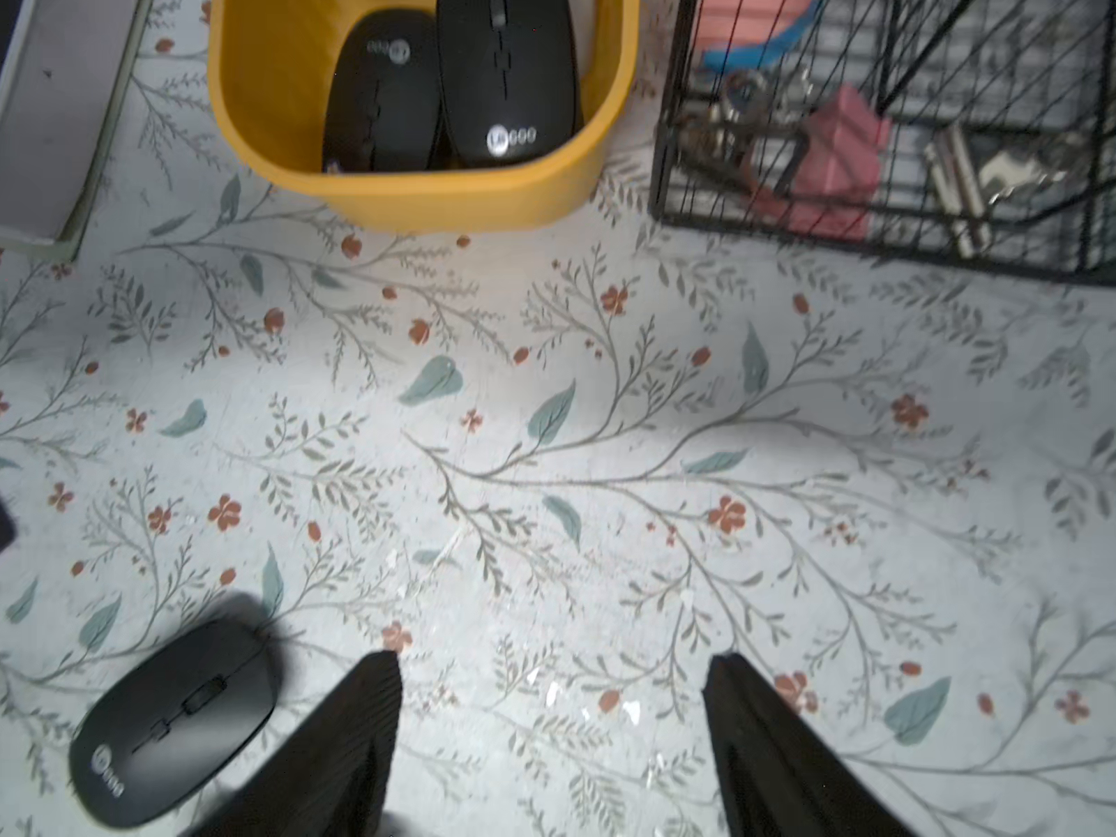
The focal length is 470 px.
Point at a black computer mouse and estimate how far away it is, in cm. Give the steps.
Pixel: (167, 727)
Edges: (131, 671), (213, 774)
Apparent size = sqrt((213 - 131)**2 + (774 - 671)**2) = 132 px
Real size ~ 5.7 cm
Depth = focal length * real size / apparent size = 470 * 5.7 / 132 = 20.3 cm
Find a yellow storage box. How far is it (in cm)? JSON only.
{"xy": [278, 42], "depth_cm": 20.9}
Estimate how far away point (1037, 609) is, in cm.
20.1
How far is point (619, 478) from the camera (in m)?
0.22
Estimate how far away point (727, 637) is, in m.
0.21
